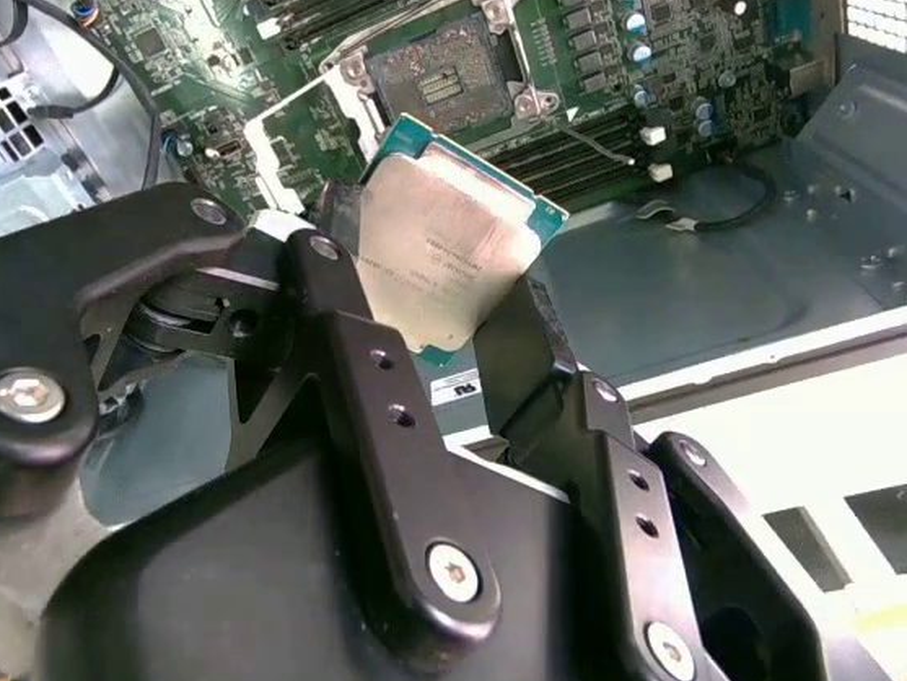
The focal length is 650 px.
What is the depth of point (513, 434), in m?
0.130
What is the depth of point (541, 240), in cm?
14.6
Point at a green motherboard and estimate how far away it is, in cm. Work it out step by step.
Pixel: (282, 38)
Edge pixels: (134, 65), (771, 65)
Apparent span = 771 - 134 = 637 px
Real span ~ 30.6 cm
Depth = focal length * real span / apparent span = 650 * 30.6 / 637 = 31.2 cm
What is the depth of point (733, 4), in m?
0.282
